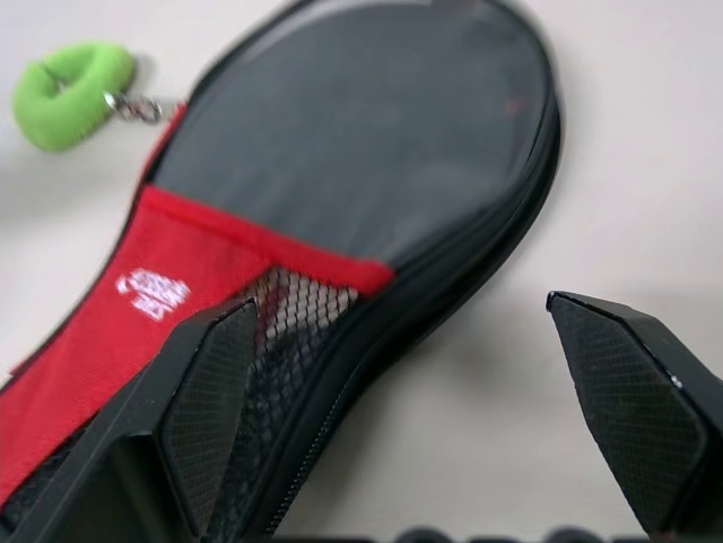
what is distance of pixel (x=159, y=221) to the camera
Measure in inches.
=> 7.4
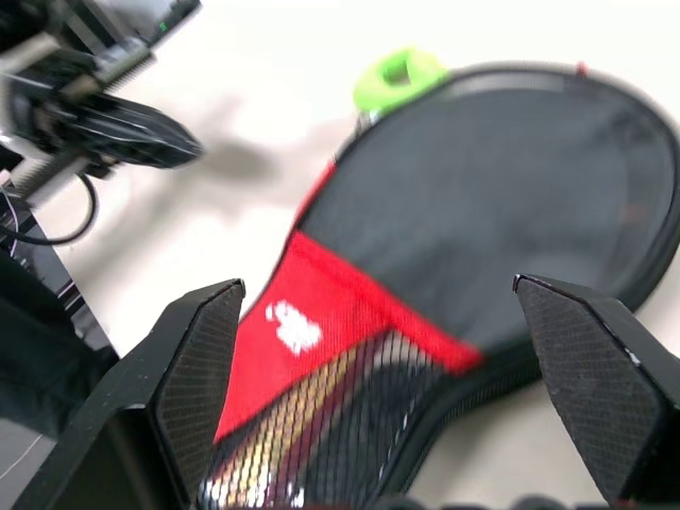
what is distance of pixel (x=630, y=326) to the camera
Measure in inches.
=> 2.8
